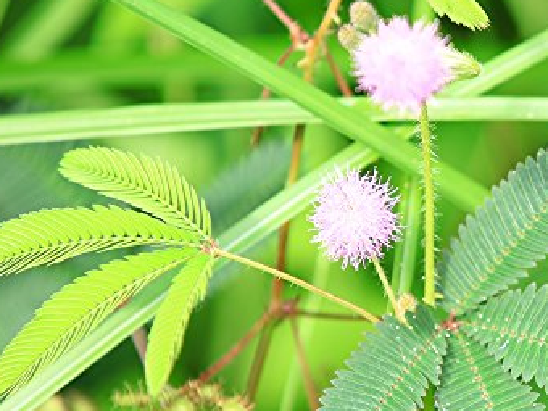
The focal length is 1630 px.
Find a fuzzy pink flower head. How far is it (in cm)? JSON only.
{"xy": [355, 218], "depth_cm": 29.8}
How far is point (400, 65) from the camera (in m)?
0.28
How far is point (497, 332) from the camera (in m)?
0.32
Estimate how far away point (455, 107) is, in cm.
37.3
